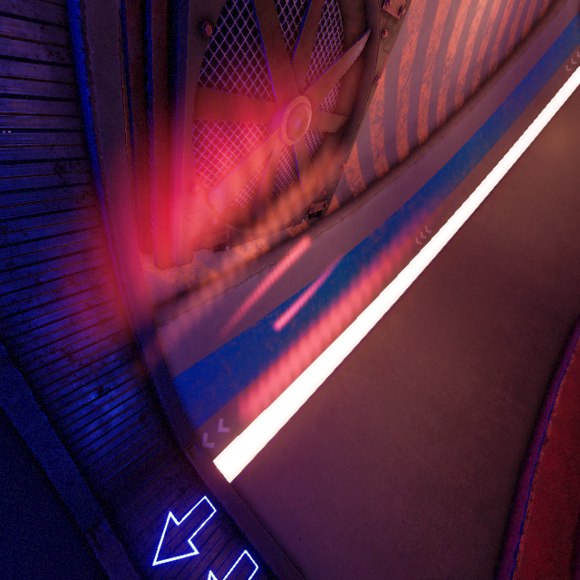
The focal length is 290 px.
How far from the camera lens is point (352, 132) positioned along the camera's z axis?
7.78m

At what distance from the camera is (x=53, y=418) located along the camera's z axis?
5.31 meters

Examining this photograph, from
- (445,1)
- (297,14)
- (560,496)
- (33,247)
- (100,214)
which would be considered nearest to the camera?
(33,247)

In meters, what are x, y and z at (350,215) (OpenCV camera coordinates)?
(2.37, -2.94, 11.41)

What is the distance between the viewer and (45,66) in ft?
10.6

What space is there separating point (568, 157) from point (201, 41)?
22.6 m

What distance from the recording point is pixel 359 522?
7.63 m

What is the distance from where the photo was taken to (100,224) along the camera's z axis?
4.71 m

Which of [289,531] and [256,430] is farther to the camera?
[256,430]

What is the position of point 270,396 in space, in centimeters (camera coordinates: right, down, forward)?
(-61, 332, 905)

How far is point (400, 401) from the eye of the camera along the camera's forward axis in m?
10.2

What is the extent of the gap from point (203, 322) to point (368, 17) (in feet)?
25.1

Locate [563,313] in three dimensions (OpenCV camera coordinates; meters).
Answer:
(12.43, 1.05, 13.19)

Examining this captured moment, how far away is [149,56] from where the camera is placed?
3611mm

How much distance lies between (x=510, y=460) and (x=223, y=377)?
973cm

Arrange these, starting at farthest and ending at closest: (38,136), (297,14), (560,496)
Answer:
(560,496)
(297,14)
(38,136)

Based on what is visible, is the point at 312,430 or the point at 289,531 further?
the point at 312,430

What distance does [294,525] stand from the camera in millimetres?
7250

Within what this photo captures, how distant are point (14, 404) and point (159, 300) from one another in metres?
3.11

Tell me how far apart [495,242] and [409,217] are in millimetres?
4895

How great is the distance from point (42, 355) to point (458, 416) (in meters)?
11.9

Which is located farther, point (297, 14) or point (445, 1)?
point (445, 1)

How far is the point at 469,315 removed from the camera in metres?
12.9
